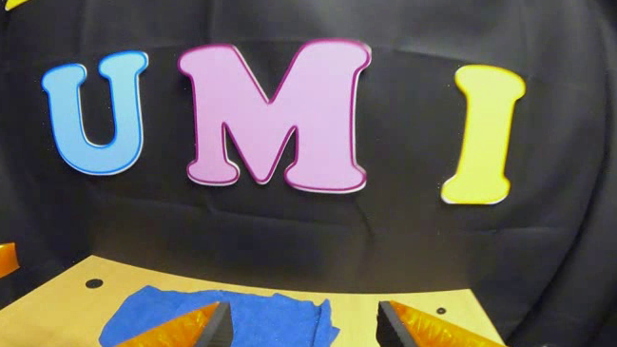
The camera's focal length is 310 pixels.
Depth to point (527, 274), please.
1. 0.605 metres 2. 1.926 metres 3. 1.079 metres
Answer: 1.
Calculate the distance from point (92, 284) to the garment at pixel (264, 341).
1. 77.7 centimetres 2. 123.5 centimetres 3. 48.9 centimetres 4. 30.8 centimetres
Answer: 3.
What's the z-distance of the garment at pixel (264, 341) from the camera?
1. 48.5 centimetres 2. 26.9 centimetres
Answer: 1.
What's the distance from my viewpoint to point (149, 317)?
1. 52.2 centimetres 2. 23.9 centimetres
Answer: 1.
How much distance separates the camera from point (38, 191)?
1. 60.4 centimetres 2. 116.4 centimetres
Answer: 1.
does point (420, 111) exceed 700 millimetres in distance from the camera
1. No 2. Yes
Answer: 1.
